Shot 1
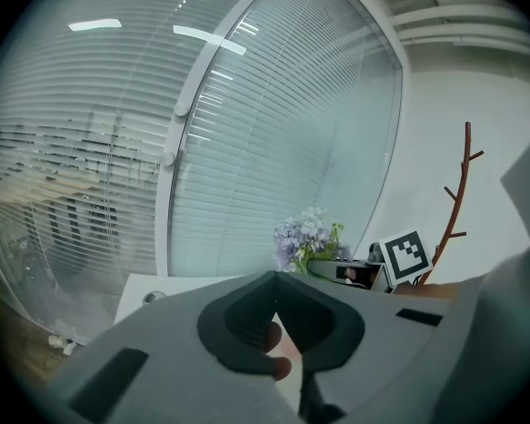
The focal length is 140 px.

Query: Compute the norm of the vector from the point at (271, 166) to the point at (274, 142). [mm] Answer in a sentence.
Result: In the real scene, the point at (271, 166) and the point at (274, 142) are separated by 68 mm, point to point.
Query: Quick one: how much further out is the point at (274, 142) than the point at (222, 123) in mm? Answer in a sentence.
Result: How much farther the point at (274, 142) is than the point at (222, 123) from the camera: 71 mm.
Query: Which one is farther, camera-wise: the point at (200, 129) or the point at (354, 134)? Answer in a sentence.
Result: When the point at (200, 129) and the point at (354, 134) are compared by camera distance, the farther is the point at (354, 134).
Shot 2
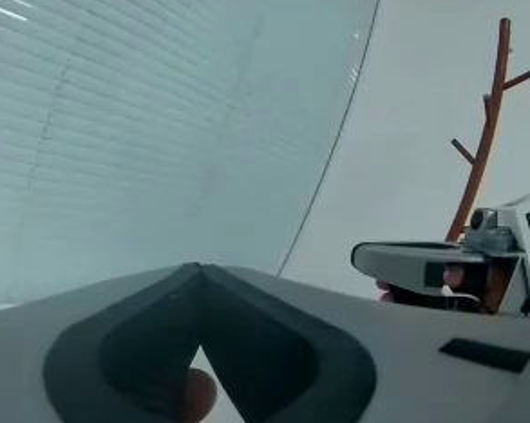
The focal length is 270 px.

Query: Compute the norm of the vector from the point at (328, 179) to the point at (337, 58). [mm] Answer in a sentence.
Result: As the crow flies, the point at (328, 179) to the point at (337, 58) is 448 mm.
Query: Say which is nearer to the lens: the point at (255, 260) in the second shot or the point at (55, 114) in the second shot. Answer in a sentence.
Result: When the point at (255, 260) in the second shot and the point at (55, 114) in the second shot are compared by distance to the camera, the closer is the point at (55, 114) in the second shot.
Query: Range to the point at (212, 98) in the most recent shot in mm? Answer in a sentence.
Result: Along the camera's viewing axis, the point at (212, 98) in the most recent shot is 514 mm out.
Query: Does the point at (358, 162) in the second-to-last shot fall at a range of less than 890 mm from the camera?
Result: Yep.
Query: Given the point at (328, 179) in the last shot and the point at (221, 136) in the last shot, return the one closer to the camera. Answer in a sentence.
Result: Comparing the point at (328, 179) in the last shot with the point at (221, 136) in the last shot, the nearer to the camera is the point at (221, 136) in the last shot.
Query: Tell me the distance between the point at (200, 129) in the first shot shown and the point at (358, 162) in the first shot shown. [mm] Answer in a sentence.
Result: The actual distance between the point at (200, 129) in the first shot shown and the point at (358, 162) in the first shot shown is close to 651 mm.
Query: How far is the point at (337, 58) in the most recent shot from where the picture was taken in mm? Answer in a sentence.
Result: The point at (337, 58) in the most recent shot lies at roughly 824 mm from the camera.
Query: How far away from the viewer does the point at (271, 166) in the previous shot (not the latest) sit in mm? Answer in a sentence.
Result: The distance from the camera to the point at (271, 166) in the previous shot (not the latest) is 383 mm.
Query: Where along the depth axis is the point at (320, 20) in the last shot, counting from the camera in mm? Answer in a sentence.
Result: The photo places the point at (320, 20) in the last shot at a depth of 675 mm.
